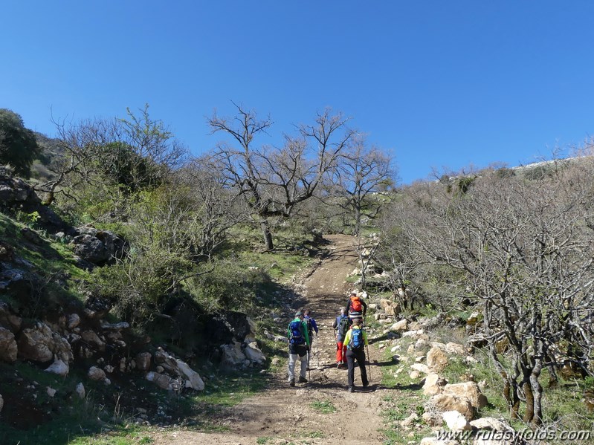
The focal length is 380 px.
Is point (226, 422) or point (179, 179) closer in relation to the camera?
point (226, 422)

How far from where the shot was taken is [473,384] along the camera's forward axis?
21.8ft

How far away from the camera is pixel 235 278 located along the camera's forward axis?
12891mm

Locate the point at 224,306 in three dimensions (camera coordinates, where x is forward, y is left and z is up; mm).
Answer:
(12062, 2302, -2655)

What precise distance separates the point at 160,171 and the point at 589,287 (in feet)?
61.2

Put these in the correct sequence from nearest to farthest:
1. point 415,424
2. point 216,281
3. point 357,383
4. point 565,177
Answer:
point 415,424 → point 357,383 → point 216,281 → point 565,177

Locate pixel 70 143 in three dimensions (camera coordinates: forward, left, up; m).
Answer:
(19.56, 11.62, 4.04)

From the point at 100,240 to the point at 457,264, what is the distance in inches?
328

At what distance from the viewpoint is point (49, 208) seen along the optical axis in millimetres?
10047

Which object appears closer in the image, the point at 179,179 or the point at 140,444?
the point at 140,444

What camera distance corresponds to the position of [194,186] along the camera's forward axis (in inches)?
742

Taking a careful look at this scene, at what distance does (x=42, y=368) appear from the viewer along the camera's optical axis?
5.63 m

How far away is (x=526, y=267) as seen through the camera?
5.63m

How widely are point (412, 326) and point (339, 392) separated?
4.61m

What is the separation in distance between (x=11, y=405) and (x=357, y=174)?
32765 mm

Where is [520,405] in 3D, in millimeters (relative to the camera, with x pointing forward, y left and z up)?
(6543, -3823, -3147)

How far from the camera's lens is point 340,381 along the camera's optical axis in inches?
362

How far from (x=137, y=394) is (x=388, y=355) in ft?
21.7

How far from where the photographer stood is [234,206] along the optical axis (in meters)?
19.0

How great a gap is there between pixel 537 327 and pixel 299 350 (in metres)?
4.96

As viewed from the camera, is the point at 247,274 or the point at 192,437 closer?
the point at 192,437

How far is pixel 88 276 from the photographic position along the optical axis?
27.2 feet

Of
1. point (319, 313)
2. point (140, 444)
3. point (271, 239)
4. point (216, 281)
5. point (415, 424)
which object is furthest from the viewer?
point (271, 239)
